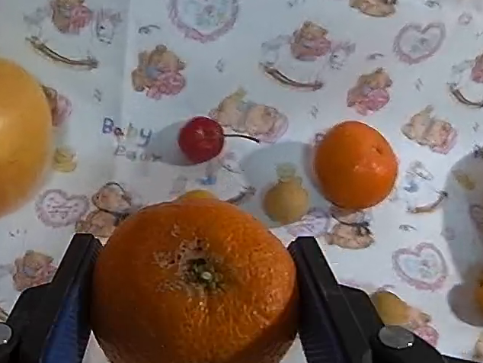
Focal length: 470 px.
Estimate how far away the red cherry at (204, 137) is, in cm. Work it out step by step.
Actual span ~ 2.7 cm
Endpoints: (179, 150), (222, 128)
Span in pixels = sqrt((222 - 179)**2 + (150 - 128)**2) = 48 px
Depth = focal length * actual span / span in pixels = 470 * 2.7 / 48 = 26.4 cm
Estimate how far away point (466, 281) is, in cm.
22.1
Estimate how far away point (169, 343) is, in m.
0.087
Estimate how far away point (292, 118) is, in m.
0.286
